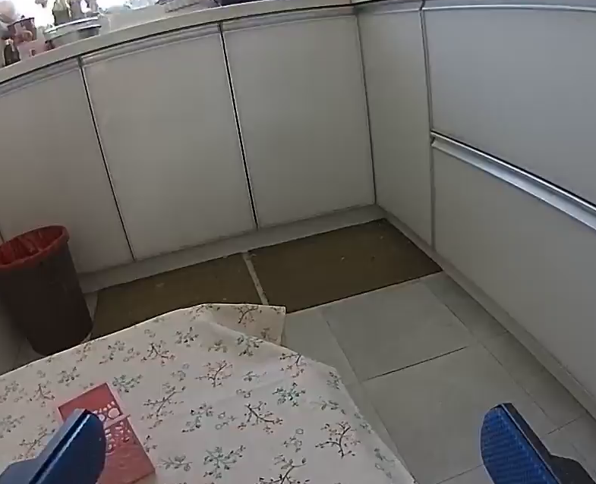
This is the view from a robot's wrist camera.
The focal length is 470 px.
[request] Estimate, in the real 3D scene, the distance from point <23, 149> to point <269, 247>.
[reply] 84.6 cm.
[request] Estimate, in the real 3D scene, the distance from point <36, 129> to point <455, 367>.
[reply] 126.2 cm.
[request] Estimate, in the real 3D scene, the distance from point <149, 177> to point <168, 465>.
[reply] 99.2 cm.
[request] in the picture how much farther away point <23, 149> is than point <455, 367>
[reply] 25.0 cm.
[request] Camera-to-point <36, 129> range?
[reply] 117.1 cm.
